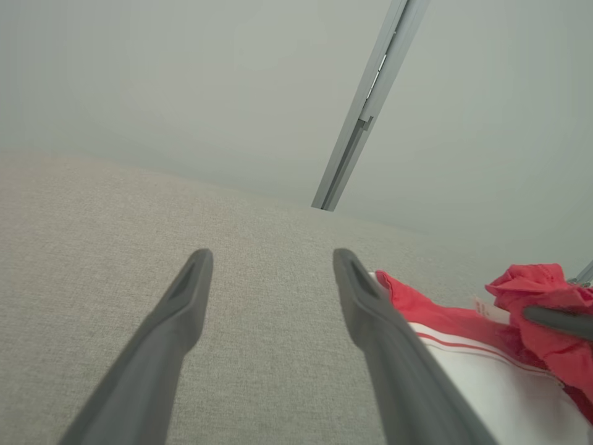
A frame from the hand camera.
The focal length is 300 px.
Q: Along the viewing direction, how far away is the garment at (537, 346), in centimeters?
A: 22.7 cm
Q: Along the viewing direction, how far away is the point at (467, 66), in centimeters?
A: 71.6 cm
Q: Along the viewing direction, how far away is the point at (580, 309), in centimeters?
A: 21.0 cm
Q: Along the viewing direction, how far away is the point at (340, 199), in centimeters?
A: 84.7 cm
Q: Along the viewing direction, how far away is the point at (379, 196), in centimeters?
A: 85.8 cm
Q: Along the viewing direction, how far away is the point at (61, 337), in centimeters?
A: 17.5 cm
